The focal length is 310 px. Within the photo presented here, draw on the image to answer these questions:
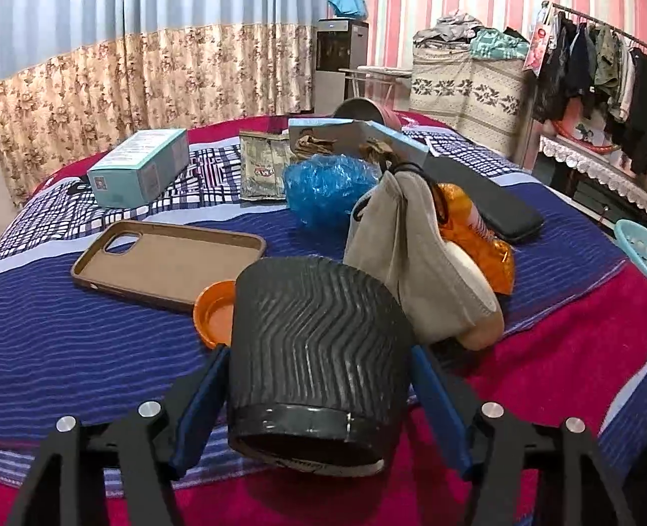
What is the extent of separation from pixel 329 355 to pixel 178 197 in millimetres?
241

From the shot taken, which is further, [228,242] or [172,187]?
[172,187]

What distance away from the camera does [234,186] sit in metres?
0.30

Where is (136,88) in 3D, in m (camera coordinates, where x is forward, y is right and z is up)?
(1.651, -1.315, 1.250)

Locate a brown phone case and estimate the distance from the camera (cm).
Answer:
(170, 262), 20.4 cm

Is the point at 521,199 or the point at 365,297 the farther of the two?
the point at 521,199

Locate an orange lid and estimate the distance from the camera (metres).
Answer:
[215,315], 0.157 metres

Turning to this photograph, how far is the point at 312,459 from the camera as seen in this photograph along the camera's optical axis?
0.311ft

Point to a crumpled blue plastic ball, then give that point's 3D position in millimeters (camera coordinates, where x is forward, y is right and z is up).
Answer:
[330, 187], at (206, 5, 51)

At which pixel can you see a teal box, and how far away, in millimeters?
(139,167), 238 millimeters

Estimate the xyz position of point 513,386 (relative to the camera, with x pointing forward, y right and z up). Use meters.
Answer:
(0.131, 0.100, -0.064)

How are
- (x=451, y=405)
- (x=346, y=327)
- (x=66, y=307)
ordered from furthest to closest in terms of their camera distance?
(x=66, y=307), (x=346, y=327), (x=451, y=405)

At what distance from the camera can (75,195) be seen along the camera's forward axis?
10.70 inches

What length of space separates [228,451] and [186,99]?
8.407 ft

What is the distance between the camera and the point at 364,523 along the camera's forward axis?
0.09 metres

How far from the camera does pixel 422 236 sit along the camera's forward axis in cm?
13.3

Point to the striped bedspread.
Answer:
(44,353)

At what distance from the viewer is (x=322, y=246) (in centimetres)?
22.5

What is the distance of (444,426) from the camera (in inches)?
2.89

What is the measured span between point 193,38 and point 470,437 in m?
2.64

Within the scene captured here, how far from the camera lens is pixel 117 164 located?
238mm

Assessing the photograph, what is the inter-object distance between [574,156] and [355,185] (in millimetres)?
2070

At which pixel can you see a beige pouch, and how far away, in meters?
[401,252], 0.147 meters
